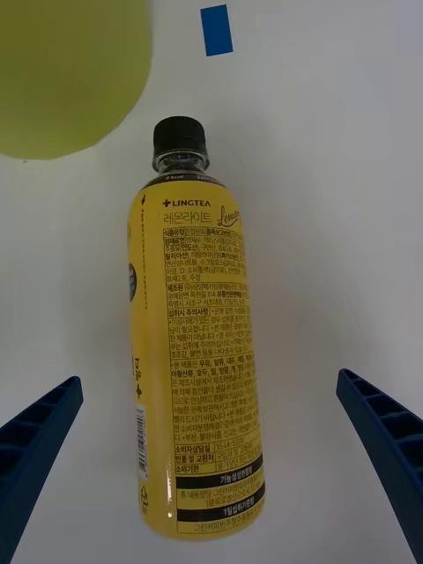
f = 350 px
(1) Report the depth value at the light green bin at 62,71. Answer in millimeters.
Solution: 174 mm, roughly.
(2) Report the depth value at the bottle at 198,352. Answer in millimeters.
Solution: 154 mm, roughly.
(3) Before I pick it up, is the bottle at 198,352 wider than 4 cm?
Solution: Yes.
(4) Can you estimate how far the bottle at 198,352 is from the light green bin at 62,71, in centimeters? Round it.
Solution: Estimated: 16 cm.
